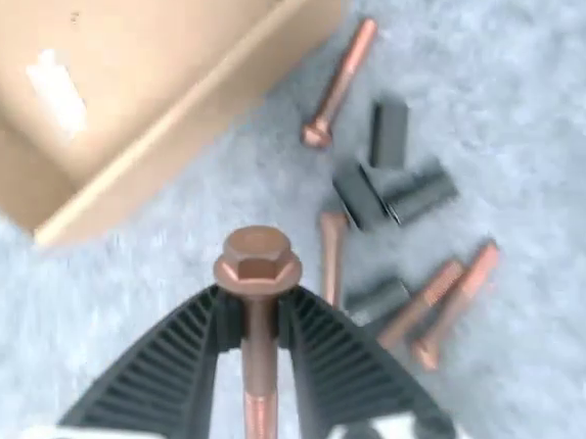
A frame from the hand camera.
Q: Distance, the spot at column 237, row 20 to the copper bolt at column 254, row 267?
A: 0.148 m.
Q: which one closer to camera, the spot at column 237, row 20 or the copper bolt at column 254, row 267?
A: The copper bolt at column 254, row 267.
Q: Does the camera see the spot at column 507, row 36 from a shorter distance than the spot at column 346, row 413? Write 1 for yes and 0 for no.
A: 0
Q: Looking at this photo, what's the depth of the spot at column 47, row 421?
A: 0.263 m.
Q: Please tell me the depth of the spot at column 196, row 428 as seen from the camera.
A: 0.087 m.
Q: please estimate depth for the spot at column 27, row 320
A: 0.249 m.
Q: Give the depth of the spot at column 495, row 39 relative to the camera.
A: 0.224 m.
